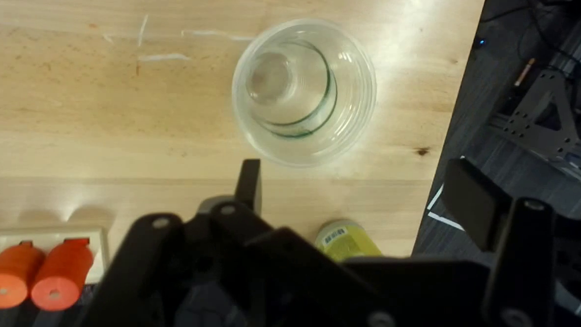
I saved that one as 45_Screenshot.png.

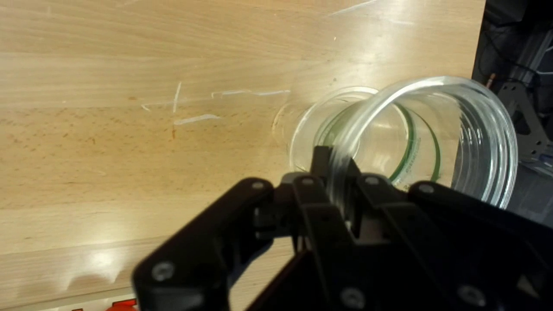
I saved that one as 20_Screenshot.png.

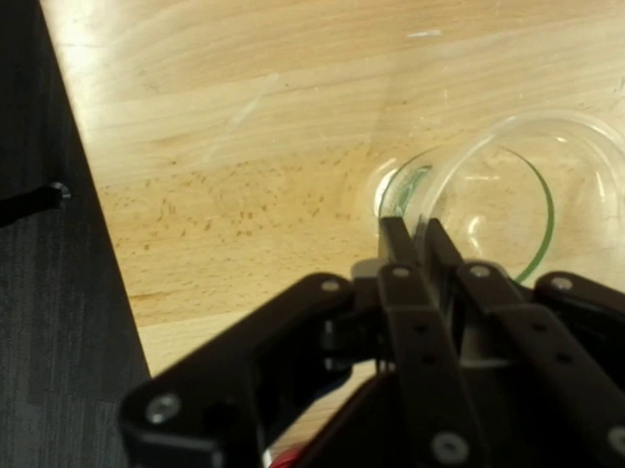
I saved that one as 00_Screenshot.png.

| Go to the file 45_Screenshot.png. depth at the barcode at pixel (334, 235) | 0.406 m |
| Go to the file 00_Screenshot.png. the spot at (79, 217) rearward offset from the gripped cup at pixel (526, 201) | 0.925 m |
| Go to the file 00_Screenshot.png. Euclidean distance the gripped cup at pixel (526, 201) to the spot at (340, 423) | 0.221 m |
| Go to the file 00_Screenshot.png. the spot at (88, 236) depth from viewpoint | 1.198 m |
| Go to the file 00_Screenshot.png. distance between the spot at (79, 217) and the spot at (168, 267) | 1.025 m |
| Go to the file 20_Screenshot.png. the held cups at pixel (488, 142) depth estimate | 0.198 m |
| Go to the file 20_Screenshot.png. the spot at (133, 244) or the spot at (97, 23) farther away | the spot at (133, 244) |
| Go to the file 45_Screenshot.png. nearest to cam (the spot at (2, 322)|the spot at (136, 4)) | the spot at (136, 4) |
